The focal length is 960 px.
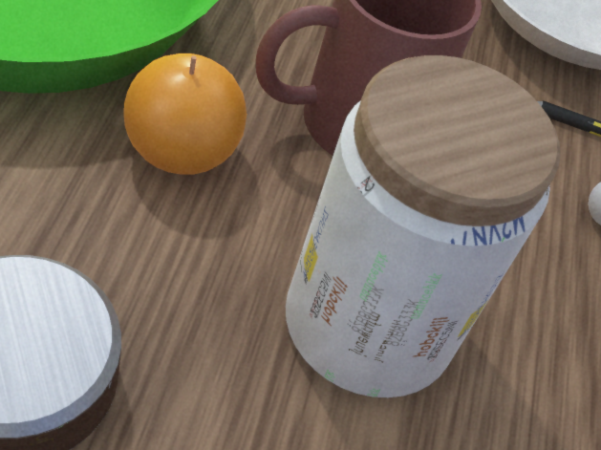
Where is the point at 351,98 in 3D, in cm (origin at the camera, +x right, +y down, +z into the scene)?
(2.6, -6.5, 49.4)

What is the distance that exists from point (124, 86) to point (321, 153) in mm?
115

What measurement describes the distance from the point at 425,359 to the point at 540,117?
11.5 centimetres

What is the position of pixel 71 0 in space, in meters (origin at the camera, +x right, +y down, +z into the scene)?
(-0.134, -0.131, 0.558)

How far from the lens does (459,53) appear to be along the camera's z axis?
0.48 metres

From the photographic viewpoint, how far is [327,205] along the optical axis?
0.38 metres

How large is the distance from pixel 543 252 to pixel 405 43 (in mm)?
141

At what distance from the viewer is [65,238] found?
0.46 meters

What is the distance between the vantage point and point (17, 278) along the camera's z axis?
39.9 centimetres

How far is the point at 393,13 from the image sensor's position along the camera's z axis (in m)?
0.53

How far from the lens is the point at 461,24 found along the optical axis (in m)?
0.50

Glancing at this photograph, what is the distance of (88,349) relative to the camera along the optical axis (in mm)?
386

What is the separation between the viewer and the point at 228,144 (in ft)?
1.55
